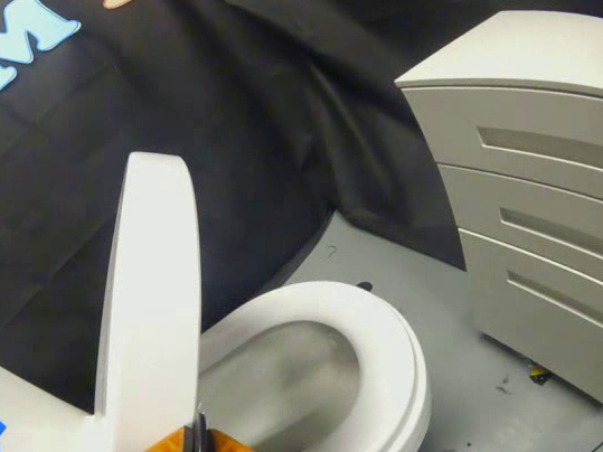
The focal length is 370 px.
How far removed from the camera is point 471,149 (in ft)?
1.109

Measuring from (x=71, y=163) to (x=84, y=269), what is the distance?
322 mm

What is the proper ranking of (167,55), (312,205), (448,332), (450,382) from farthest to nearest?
(312,205), (167,55), (448,332), (450,382)

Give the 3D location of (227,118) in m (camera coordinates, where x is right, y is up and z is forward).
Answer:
(-0.189, 0.352, 0.977)

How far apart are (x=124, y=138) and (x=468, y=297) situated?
0.904 m

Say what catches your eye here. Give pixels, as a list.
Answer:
- bowl [289,386]
- toilet seat [389,397]
- grey drawer cabinet [580,229]

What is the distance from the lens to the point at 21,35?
2.174 feet

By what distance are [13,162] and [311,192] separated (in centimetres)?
86.0

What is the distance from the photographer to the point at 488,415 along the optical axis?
0.463 metres

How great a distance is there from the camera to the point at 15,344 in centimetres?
72.1

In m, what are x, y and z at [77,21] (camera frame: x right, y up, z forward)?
(-0.549, 0.700, 0.736)

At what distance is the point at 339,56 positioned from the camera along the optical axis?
834 mm

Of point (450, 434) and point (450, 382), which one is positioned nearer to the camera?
point (450, 434)

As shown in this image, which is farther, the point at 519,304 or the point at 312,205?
the point at 312,205

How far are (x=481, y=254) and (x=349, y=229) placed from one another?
58.6 centimetres

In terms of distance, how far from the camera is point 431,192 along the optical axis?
2.963 feet

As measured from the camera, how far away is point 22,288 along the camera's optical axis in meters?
0.735

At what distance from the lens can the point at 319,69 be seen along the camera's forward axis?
90.8 centimetres
